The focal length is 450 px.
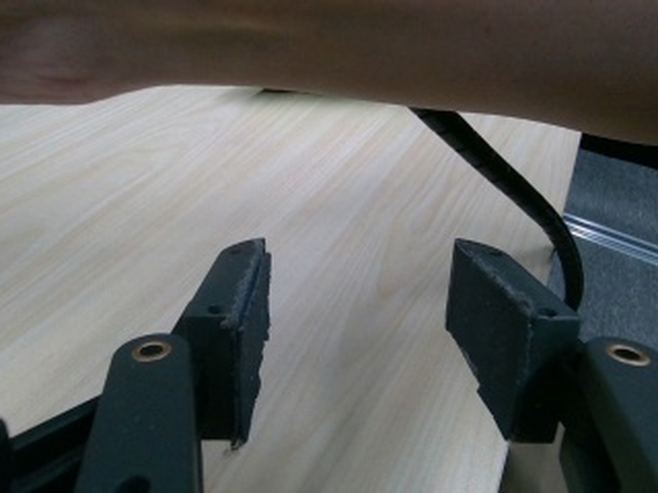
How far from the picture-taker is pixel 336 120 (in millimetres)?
332

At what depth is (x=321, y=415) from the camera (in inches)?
6.65

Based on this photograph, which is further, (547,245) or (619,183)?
(619,183)

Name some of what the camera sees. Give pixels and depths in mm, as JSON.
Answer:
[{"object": "tabletop", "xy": [91, 206], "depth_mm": 241}]

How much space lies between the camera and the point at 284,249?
231mm

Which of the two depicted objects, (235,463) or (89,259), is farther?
(89,259)

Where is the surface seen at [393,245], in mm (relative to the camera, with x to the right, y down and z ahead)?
(35, -1, 241)

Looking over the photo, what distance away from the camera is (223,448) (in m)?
0.157

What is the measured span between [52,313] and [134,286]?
35mm

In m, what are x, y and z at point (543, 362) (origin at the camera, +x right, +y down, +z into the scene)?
(0.035, 0.019, 0.073)

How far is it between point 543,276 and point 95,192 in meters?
0.250

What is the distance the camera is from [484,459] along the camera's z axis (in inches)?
6.41

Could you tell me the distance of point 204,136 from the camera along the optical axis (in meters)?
0.300

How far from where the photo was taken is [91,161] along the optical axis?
27.0 centimetres

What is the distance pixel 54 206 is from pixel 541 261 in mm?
266

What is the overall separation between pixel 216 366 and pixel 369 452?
0.354 ft

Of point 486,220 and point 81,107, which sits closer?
point 486,220

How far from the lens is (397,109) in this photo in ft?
1.156
